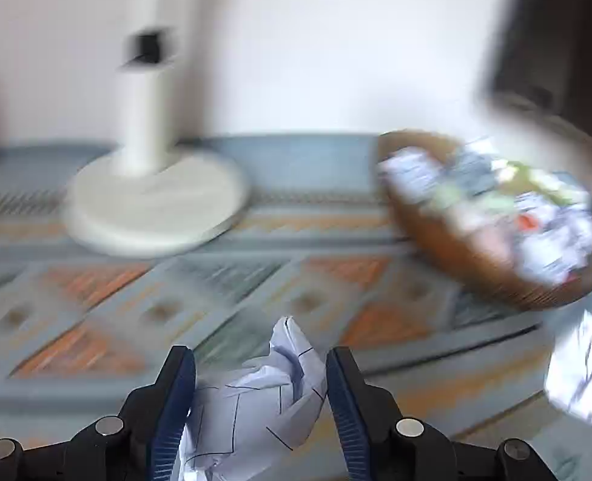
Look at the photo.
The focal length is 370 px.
Q1. Tell me how far into the scene the spot at column 29, row 376 sits, measured from the camera.
A1. ~15.8 centimeters

Q2. I'm trying to tell which is farther from the camera, the spot at column 196, row 457 or the spot at column 248, row 25.
A2. The spot at column 248, row 25

Q3. How far back from the lens is the spot at column 458, row 285?
A3. ~32.2 centimeters

Q4. Please estimate how far the spot at column 248, row 25 lies from the spot at column 332, row 44.
A4. ~9.8 centimeters

